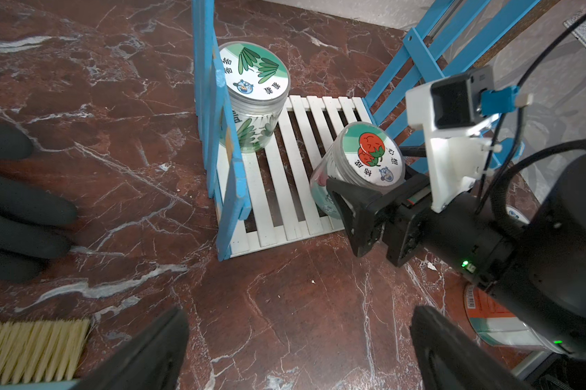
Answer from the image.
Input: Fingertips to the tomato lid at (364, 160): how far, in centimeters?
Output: About 18.1 centimeters.
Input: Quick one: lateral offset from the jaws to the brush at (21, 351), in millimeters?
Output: 209 millimeters to the left.
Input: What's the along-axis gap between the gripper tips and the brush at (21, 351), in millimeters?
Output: The brush at (21, 351): 42 millimeters.
